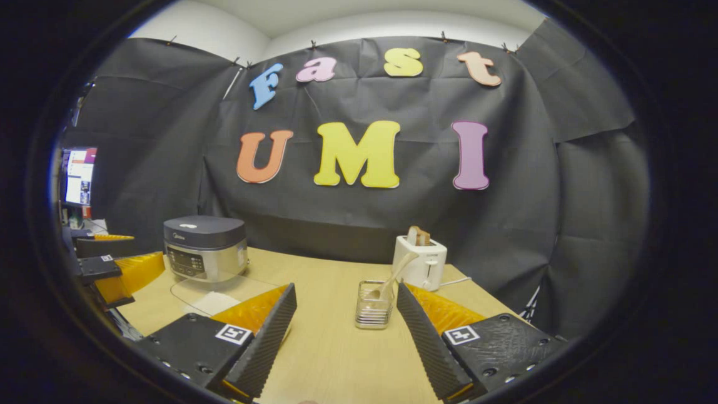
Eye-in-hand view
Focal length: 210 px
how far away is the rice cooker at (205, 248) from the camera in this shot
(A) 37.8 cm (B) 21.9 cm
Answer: A
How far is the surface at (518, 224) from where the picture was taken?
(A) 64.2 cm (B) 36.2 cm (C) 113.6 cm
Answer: A
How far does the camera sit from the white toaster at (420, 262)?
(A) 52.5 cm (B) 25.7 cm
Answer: A
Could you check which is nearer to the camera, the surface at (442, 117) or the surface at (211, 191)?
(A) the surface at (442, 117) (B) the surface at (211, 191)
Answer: A
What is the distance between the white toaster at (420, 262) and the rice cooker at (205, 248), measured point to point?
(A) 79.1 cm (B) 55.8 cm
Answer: B
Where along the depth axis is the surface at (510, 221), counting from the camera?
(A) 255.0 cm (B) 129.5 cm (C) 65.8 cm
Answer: C
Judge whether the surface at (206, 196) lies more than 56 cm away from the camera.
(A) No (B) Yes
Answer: B
